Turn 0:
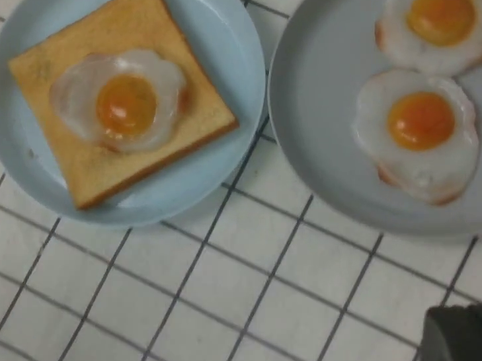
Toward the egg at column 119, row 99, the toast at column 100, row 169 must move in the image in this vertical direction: up.
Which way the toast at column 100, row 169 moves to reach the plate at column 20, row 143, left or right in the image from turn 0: left.
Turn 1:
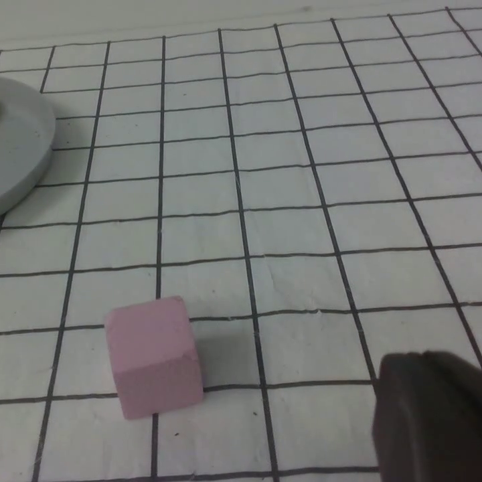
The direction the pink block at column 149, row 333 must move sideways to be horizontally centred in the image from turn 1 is right.
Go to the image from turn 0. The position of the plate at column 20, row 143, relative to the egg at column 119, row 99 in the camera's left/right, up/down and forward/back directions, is 73 millimeters to the left, 23 millimeters down and 36 millimeters forward.
